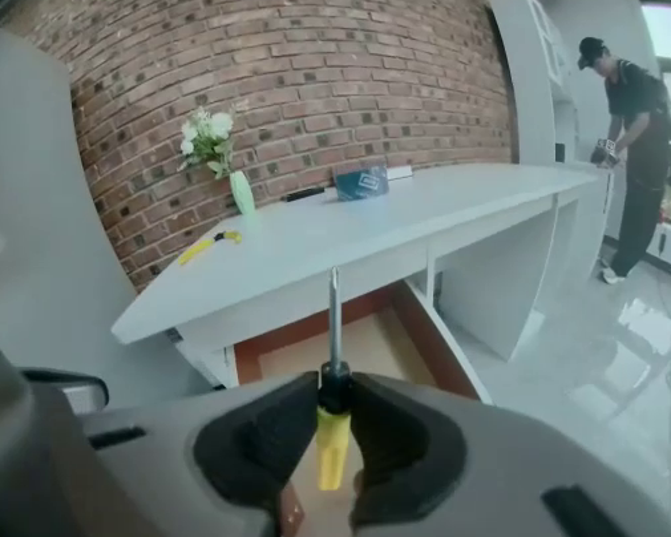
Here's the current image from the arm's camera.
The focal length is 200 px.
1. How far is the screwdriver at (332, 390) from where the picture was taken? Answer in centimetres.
10.1cm
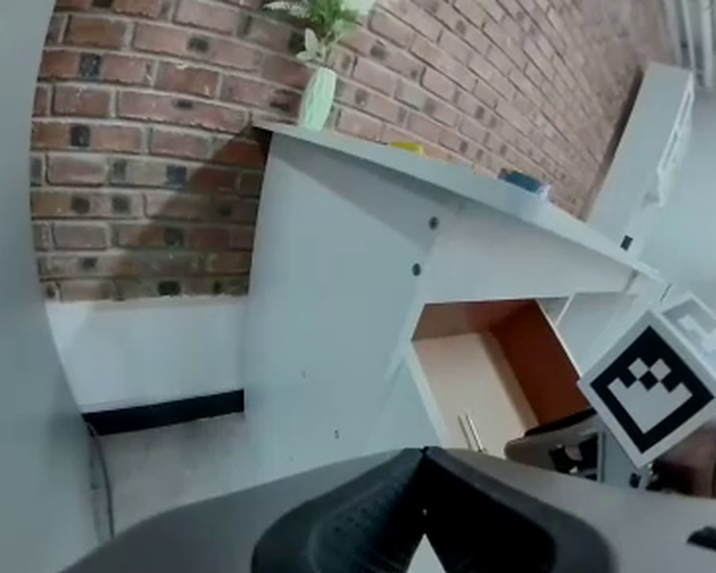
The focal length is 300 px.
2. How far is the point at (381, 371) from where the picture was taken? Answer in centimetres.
22.6cm
